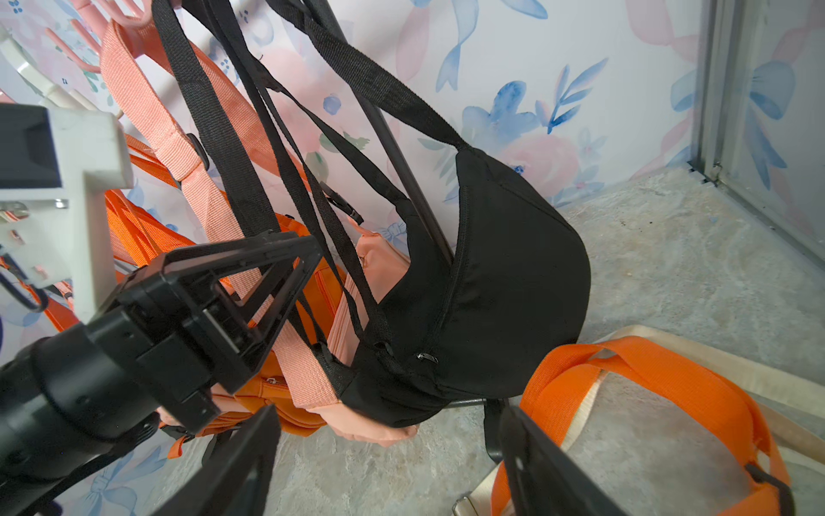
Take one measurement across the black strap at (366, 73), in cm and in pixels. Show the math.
Actual span ≈ 2.5 cm
Opposite edges: (354, 90), (375, 63)
Apparent span = √((375 − 354)² + (90 − 63)²) = 34 px
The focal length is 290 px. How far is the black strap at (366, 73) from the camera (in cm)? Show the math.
Distance = focal length × actual span ÷ apparent span = 290 × 2.5 ÷ 34 = 21.3 cm
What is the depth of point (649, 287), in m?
0.369
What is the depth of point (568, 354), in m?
0.319
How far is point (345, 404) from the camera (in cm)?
27.2
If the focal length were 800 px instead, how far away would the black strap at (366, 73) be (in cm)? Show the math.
Distance = focal length × actual span ÷ apparent span = 800 × 2.5 ÷ 34 = 58.8 cm
